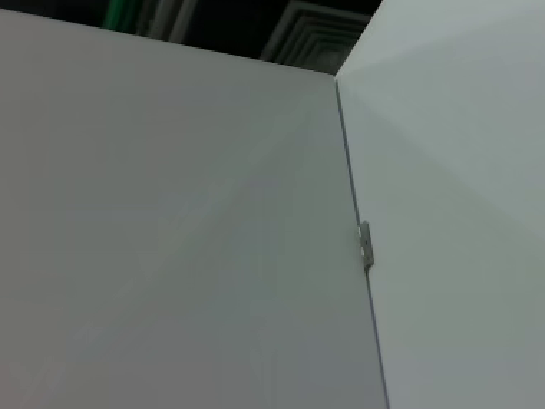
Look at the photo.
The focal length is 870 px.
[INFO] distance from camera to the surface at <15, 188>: 73.0 cm
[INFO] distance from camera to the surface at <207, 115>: 85.0 cm
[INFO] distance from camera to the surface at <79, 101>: 80.1 cm
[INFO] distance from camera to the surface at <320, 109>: 90.9 cm
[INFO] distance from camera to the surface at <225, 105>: 86.5 cm
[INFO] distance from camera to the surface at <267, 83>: 90.0 cm
